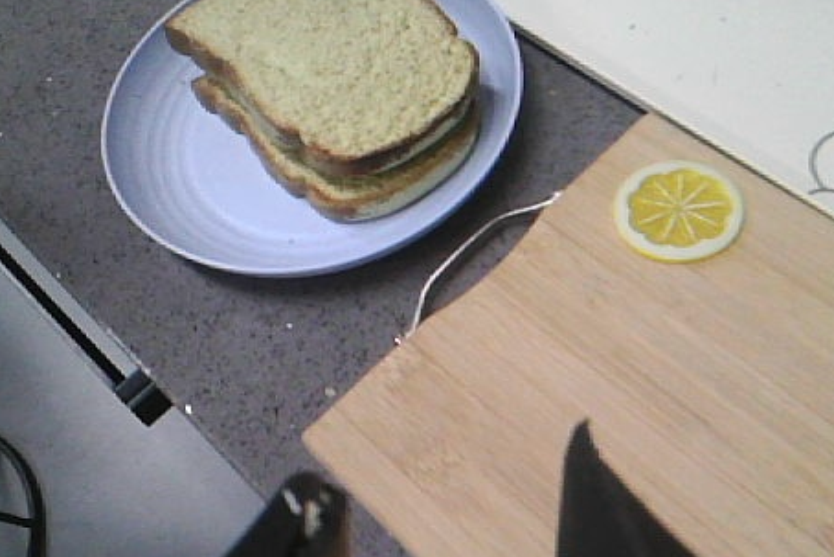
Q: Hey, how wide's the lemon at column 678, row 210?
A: 0.057 metres
